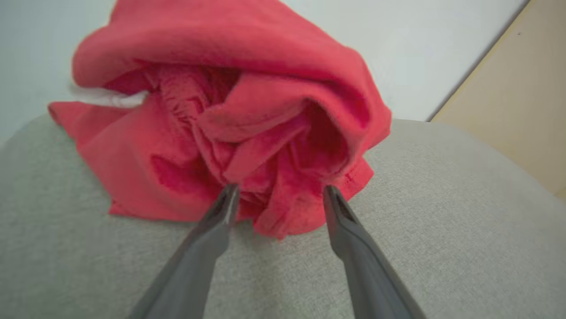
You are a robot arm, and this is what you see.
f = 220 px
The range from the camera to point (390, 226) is 0.181 meters.
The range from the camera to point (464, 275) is 0.164 meters.
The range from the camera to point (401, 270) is 0.151 meters.
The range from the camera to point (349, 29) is 0.495 meters.
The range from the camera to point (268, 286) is 0.119 meters.
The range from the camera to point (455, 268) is 0.167 meters.
